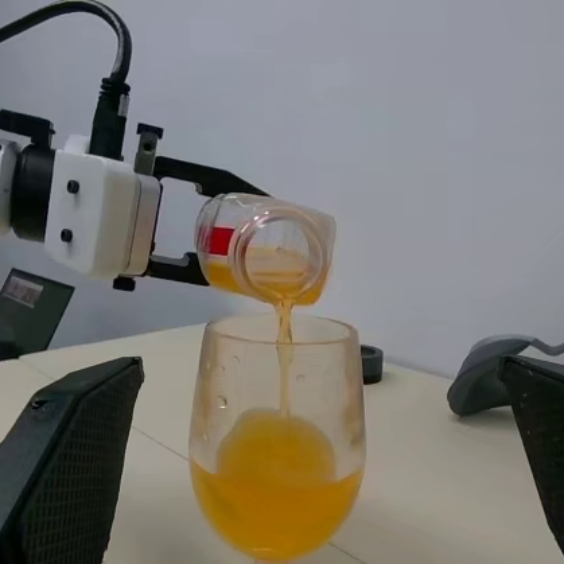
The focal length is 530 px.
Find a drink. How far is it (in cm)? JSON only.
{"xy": [276, 501], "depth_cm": 18.4}
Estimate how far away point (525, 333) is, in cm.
59.3
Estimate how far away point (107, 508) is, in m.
0.080
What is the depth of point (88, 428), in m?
0.074
